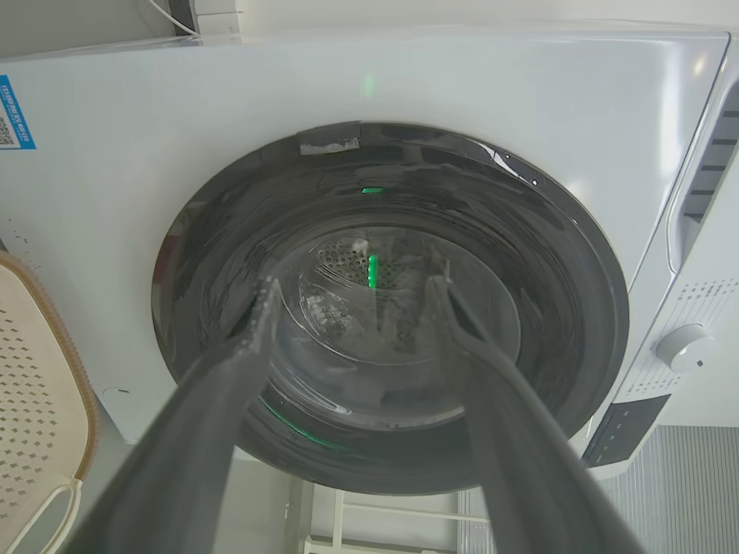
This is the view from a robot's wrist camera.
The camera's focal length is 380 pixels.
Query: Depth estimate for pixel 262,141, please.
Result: 323 mm
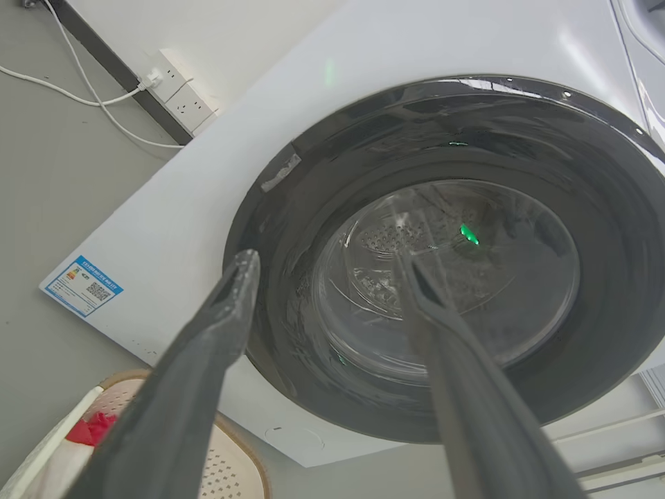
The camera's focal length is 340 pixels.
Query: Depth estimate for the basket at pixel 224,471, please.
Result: 507 mm
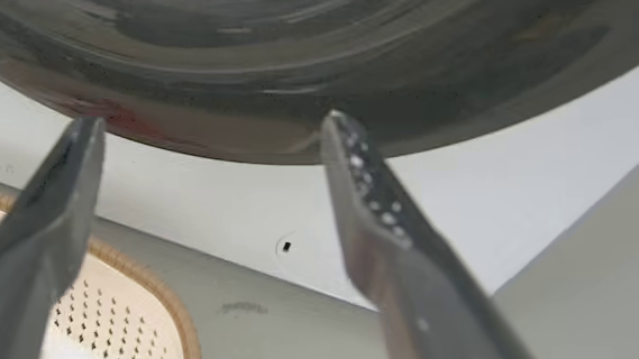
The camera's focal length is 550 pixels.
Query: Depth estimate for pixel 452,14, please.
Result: 246 mm
